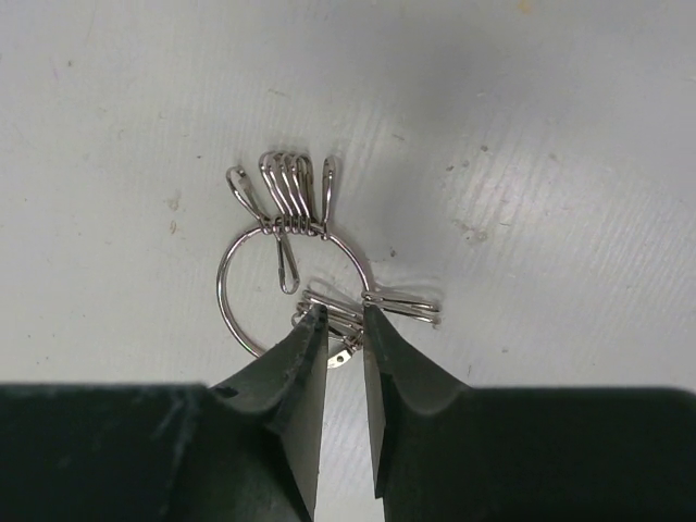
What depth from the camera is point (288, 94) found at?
0.193 m

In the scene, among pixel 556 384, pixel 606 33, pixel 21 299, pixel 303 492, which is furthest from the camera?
pixel 21 299

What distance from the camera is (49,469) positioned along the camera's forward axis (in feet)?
0.099

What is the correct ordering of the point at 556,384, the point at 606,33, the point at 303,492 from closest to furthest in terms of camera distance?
the point at 303,492 → the point at 606,33 → the point at 556,384

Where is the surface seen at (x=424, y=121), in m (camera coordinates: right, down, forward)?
(0.033, -0.063, 0.186)

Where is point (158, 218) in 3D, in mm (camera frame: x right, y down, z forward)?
(-100, -24, 221)

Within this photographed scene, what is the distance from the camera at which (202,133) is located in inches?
8.04

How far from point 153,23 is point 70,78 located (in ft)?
0.176

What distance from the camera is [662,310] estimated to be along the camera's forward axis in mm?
192

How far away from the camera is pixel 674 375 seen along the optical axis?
199mm

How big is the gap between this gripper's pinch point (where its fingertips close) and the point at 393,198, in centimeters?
7.2

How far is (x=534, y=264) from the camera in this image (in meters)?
0.196

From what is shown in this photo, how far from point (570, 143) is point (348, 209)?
10.1 cm

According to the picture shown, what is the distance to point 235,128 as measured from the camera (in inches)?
7.92

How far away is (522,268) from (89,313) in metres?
0.240

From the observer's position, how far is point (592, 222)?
18.6 cm

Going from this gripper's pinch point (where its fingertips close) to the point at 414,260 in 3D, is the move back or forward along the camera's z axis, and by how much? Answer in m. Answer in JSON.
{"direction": "forward", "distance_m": 0.055}

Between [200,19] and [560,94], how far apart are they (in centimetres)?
16.1

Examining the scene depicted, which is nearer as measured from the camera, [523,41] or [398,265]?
[523,41]

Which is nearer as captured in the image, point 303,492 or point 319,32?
point 303,492

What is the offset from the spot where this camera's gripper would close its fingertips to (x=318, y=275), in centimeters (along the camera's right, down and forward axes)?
(-1.5, -1.2, 6.6)

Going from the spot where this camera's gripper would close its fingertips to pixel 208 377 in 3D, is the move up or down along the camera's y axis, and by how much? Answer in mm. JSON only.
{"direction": "down", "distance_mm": 48}

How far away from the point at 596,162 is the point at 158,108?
0.666 ft

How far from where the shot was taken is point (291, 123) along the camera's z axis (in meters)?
0.196

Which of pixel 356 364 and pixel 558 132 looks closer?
pixel 558 132

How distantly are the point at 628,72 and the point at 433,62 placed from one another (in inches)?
3.06

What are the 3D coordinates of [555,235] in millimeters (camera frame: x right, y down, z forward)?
(93, -13, 191)
